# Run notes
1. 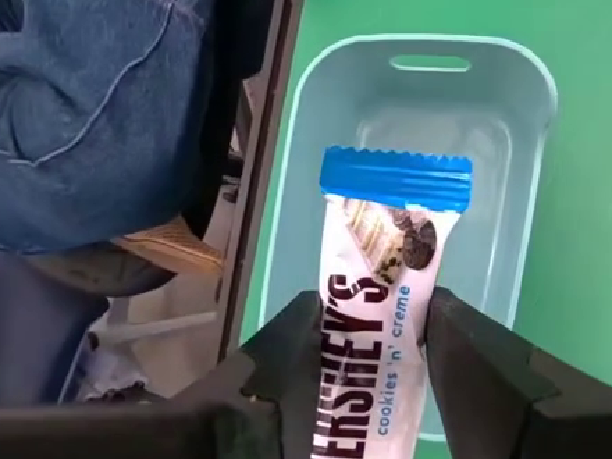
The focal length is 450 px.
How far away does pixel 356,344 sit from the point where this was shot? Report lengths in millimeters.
About 98 millimeters.

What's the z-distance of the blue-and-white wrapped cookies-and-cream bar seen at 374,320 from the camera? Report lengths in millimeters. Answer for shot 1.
Close to 97 millimeters.

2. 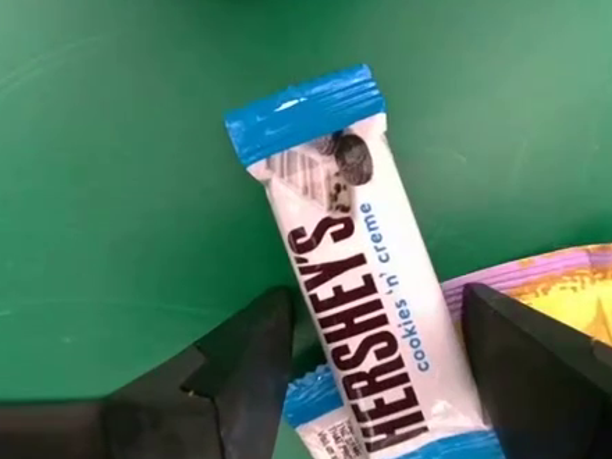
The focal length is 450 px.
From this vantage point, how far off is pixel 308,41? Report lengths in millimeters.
It's about 94 millimeters away.

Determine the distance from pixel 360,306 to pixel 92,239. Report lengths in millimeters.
They're about 61 millimeters apart.

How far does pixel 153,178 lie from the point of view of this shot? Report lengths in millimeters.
100 millimeters from the camera.

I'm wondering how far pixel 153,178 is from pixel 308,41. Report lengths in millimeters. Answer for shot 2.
Looks like 44 millimeters.

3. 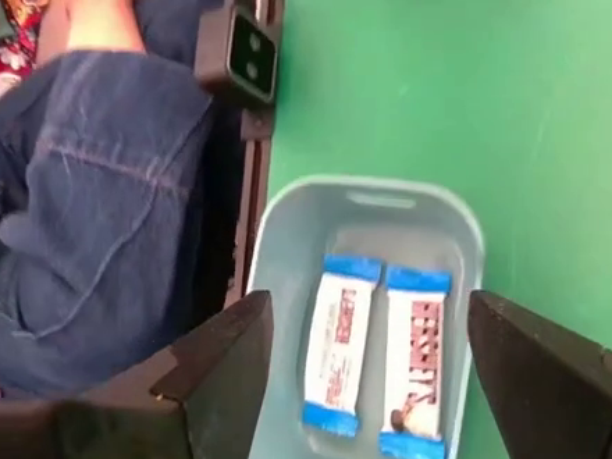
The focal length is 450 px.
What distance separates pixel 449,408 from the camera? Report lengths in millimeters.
217 millimeters, roughly.

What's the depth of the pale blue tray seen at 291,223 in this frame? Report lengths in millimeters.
Roughly 227 millimeters from the viewpoint.

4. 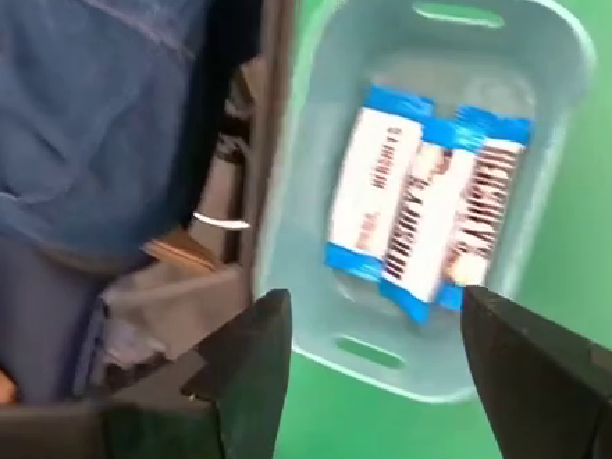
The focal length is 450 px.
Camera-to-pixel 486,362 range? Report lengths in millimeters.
About 88 millimeters.

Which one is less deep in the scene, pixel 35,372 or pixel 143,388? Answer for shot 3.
The closer one is pixel 143,388.

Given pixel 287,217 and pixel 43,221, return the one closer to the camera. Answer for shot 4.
That's pixel 287,217.

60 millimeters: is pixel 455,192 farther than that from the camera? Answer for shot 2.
Yes

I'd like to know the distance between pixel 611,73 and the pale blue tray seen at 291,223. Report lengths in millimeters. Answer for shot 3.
~174 millimeters

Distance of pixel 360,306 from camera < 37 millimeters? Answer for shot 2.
No

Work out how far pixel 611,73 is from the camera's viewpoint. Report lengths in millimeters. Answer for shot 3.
About 213 millimeters from the camera.

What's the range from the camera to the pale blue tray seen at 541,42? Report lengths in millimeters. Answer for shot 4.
The depth is 167 millimeters.

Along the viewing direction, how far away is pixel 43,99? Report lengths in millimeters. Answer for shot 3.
522 millimeters.

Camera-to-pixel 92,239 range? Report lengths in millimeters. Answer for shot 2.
The depth is 102 millimeters.

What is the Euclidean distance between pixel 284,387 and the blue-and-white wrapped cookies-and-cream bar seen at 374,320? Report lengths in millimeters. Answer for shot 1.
40 millimeters

